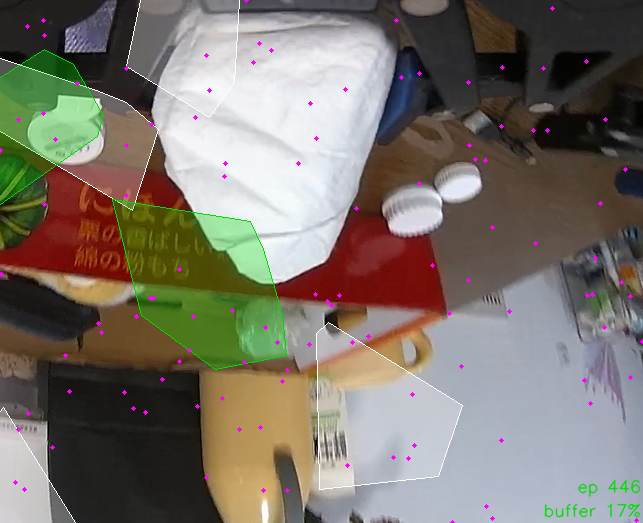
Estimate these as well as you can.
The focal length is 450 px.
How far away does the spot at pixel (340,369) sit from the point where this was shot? 20.7 inches
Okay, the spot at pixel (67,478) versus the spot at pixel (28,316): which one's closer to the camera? The spot at pixel (28,316)
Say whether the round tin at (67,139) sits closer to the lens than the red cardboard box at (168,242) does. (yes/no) Yes
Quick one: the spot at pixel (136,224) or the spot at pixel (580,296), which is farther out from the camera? The spot at pixel (580,296)
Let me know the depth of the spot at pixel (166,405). 22.3 inches
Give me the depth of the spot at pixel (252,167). 3.6 inches
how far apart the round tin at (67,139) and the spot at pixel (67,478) 17.9 inches
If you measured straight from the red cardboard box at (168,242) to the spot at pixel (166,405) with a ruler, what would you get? 16.6 inches
